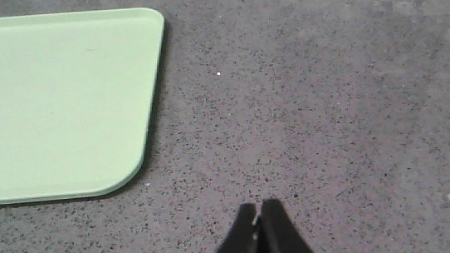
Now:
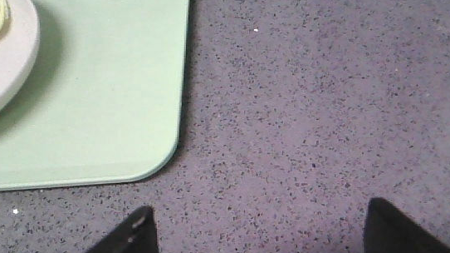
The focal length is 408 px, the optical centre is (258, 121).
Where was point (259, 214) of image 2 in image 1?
[215, 222]
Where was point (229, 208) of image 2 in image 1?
[187, 218]
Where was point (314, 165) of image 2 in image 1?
[266, 179]
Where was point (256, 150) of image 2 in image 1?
[215, 168]
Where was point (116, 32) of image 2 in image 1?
[92, 76]
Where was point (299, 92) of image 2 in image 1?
[255, 122]
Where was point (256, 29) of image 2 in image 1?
[218, 73]
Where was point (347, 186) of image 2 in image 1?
[296, 196]
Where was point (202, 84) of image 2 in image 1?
[168, 116]
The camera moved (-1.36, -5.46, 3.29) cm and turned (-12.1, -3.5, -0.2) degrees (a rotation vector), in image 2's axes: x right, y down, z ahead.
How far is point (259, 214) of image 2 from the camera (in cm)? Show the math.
Match in image 1: (215, 222)
Lens distortion: small
Without the rotation = (215, 222) rotated by (12.1, 3.5, 0.2) degrees = (241, 133)
Parallax in y = 133 - 214 = -81 px
Pixels from centre = 133 - 121 = 12 px
Depth = (focal length * move down - pixels from centre * move ahead) / parallax = (408 * (-5.46) - 12 * 3.29) / (-81) = (-2227.68 - 39.48) / (-81) = -2267.16 / (-81) = 28.0 cm
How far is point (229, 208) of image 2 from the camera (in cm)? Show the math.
Match in image 1: (187, 218)
Lens distortion: small
Without the rotation = (187, 218) rotated by (12.1, 3.5, 0.2) degrees = (214, 129)
Parallax in y = 129 - 208 = -79 px
Pixels from centre = 129 - 121 = 8 px
Depth = (focal length * move down - pixels from centre * move ahead) / parallax = (408 * (-5.46) - 8 * 3.29) / (-79) = (-2227.68 - 26.32) / (-79) = -2254 / (-79) = 28.5 cm
